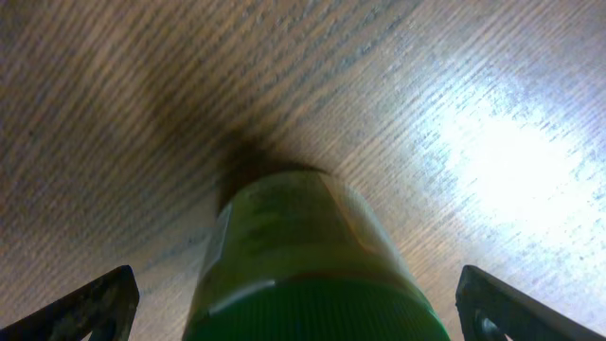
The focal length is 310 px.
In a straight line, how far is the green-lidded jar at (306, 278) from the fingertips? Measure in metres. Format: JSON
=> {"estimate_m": 0.037}
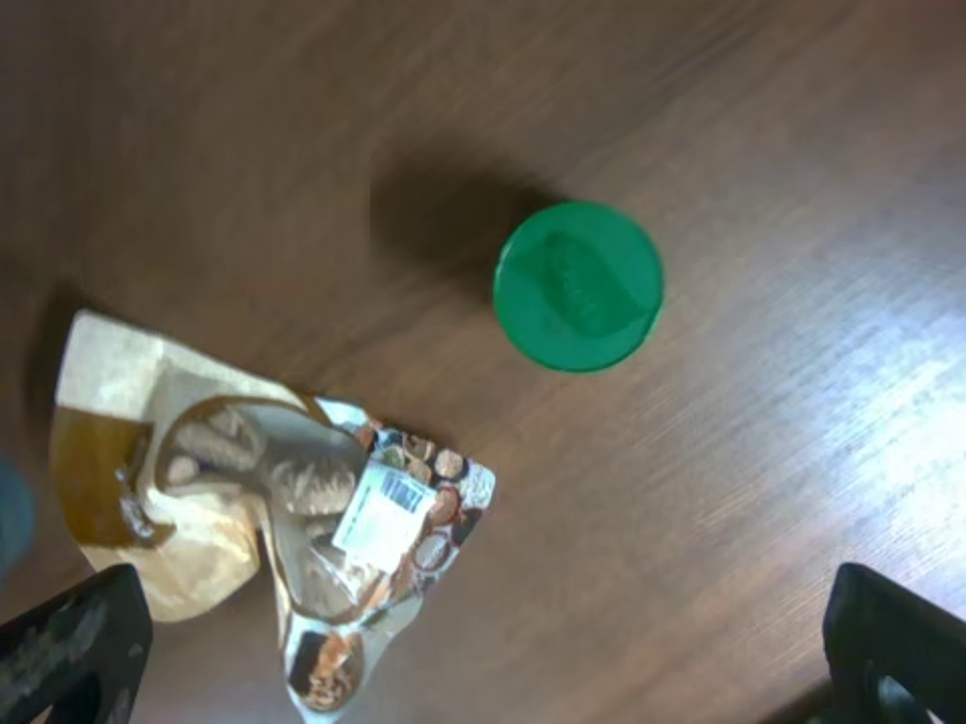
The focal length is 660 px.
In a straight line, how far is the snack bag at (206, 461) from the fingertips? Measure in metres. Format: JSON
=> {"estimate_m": 0.262}
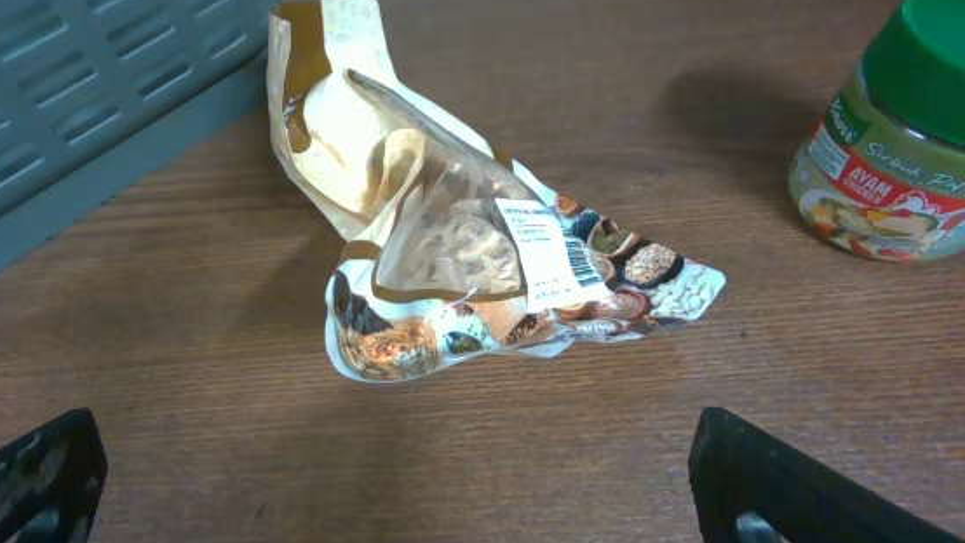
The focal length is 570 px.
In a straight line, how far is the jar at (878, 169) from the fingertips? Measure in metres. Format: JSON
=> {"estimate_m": 0.199}
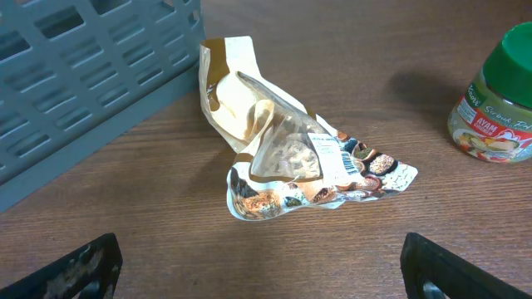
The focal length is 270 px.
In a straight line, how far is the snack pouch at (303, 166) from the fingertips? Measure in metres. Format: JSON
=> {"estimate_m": 0.086}
